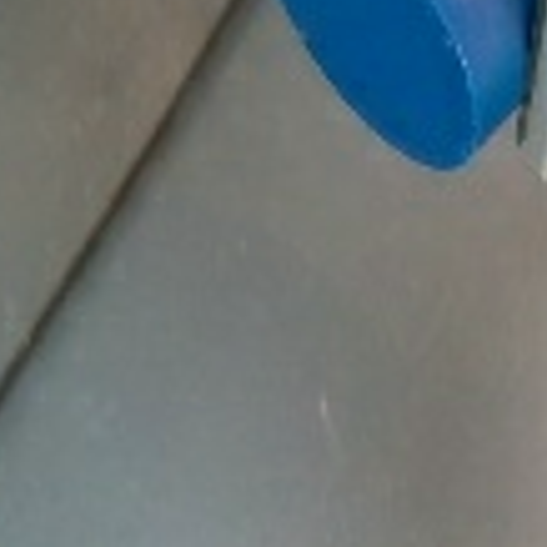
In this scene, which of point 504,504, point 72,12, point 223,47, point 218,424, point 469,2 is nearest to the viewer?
point 469,2

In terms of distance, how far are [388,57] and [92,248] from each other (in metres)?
0.163

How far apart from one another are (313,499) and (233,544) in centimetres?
2.4

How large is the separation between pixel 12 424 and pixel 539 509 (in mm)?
156

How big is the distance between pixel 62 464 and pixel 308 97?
0.412ft

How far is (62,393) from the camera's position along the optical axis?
0.834 feet

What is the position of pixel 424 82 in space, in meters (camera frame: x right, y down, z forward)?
(0.025, -0.024, 0.130)

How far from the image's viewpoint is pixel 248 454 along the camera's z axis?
239 mm

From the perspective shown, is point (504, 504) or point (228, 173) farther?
point (228, 173)

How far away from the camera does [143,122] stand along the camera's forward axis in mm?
281

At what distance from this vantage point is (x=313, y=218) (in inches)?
10.64

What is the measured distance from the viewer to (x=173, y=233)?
0.898ft

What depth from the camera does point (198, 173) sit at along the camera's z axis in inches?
11.14

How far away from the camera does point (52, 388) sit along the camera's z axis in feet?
0.837

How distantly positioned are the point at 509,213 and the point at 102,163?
0.452 feet

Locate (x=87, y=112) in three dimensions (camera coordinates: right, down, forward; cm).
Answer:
(-6.1, -4.0, 26.9)

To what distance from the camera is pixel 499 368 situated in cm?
24.0

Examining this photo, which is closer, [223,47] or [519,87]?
[519,87]

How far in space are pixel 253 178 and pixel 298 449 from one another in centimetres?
7.8

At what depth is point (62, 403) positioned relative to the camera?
0.830 ft

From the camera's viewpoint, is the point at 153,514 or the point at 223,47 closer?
the point at 153,514

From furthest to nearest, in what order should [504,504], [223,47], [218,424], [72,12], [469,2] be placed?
1. [223,47]
2. [72,12]
3. [218,424]
4. [504,504]
5. [469,2]

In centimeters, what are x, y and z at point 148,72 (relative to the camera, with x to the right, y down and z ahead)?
(-4.3, -5.4, 28.3)
